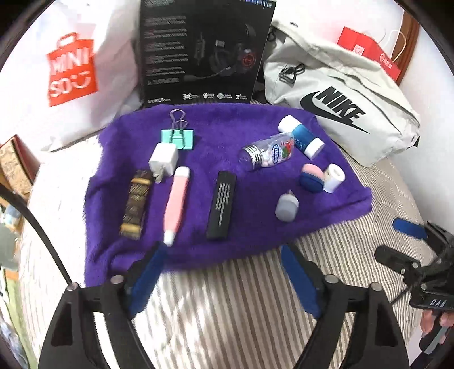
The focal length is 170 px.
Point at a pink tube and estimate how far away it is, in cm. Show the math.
Position in the image: (176, 201)
Endpoints: (166, 204), (183, 207)
Size in the image = √((183 - 166)² + (207 - 204)²) = 17 px
True size ≈ 1.8 cm
Distance from the camera = focal length × true size / size in the image = 170 × 1.8 / 17 = 18.0 cm
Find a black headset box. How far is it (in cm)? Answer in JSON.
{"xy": [198, 54], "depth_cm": 20.9}
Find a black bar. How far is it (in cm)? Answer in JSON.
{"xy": [221, 204], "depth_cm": 17.5}
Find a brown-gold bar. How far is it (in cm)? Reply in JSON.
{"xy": [136, 204], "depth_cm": 16.3}
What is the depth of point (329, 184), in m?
0.21
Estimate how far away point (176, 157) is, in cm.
19.8
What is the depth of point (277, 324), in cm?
13.3
